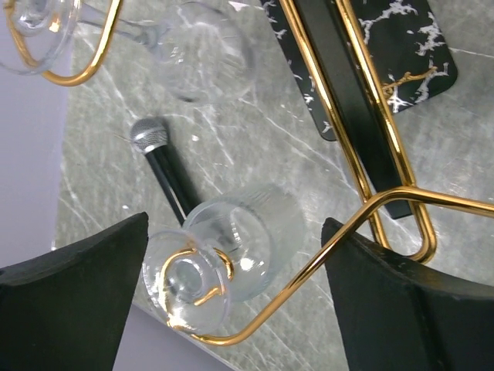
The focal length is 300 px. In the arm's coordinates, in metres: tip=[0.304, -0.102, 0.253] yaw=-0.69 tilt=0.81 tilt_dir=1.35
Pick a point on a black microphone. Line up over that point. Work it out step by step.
Black microphone: pixel (166, 175)
Where the gripper would land: (329, 171)
Offset right in the picture ≈ -0.214 m
Offset up in the picture ≈ -0.014 m
Picture right, in the arm's axes = (cos(yaw), sin(yaw)) = (cos(-0.69), sin(-0.69)) = (0.771, -0.637)
Picture up, in the arm's axes = (-sin(yaw), cos(yaw)) = (0.637, 0.771)
Move = offset right * picture right + offset up * picture up = -0.214 * (0.771, -0.637) + (-0.014) * (0.637, 0.771) = (-0.174, 0.126) m
New position = tip + move = (0.304, -0.102) + (-0.174, 0.126) = (0.130, 0.024) m
Length of the move = sqrt((-0.174)^2 + 0.126^2) = 0.215 m
Already lined up (within 0.02 m)? 0.215 >= 0.02, so no
